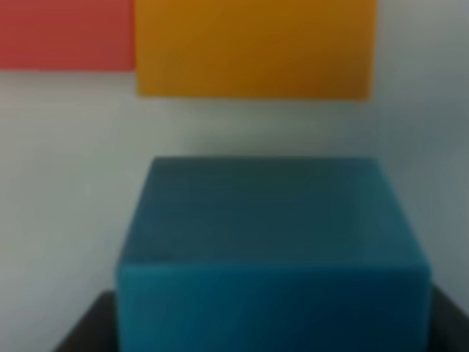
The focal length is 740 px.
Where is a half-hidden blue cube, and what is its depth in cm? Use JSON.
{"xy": [274, 287], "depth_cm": 10.6}
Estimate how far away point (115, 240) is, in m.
0.18
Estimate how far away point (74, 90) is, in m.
0.17
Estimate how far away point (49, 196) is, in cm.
17.2
